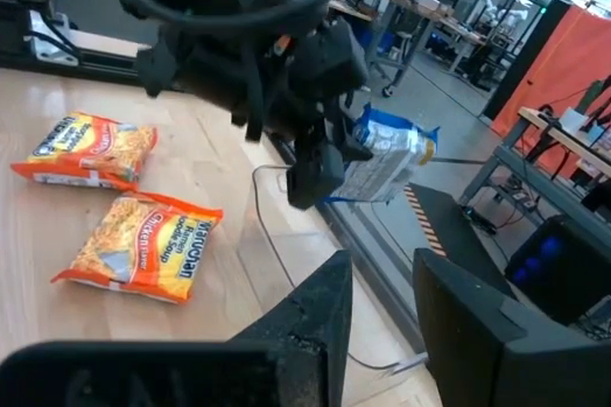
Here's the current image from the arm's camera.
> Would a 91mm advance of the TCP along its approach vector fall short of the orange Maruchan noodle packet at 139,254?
Yes
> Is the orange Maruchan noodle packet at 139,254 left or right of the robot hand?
Left for the orange Maruchan noodle packet at 139,254.
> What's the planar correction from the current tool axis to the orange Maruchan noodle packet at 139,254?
You'd move 205mm left and 118mm down.
